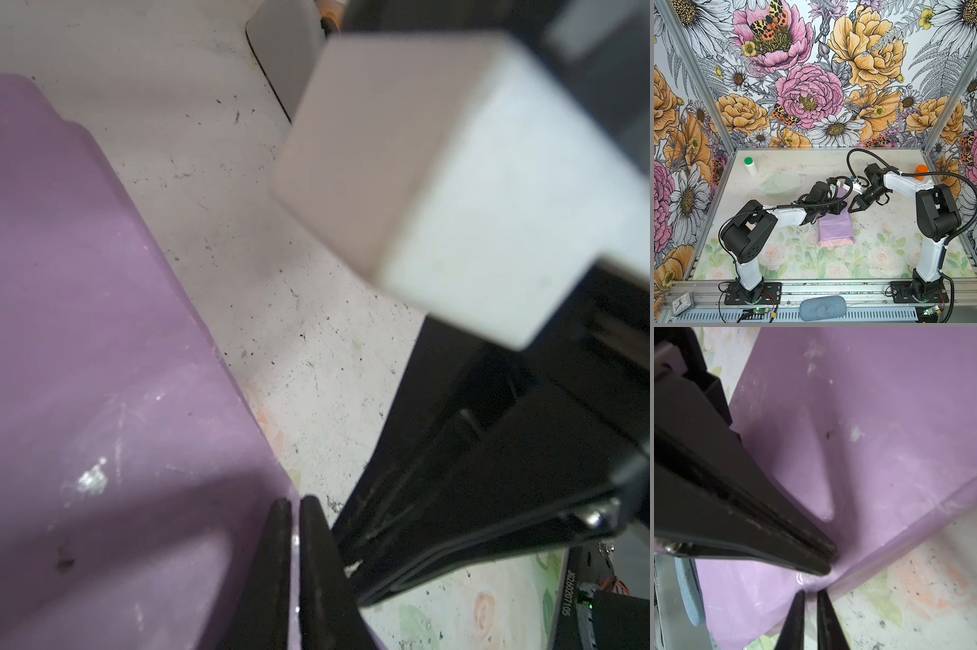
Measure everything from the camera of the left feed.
pixel <421, 613> vs pixel <70, 131> nearer camera: pixel <70, 131>
further back: pixel <15, 482> or pixel <647, 630>: pixel <647, 630>
farther item, pixel <205, 374> vs pixel <24, 269>: pixel <205, 374>
pixel <132, 391> z distance from camera: 3.1 inches
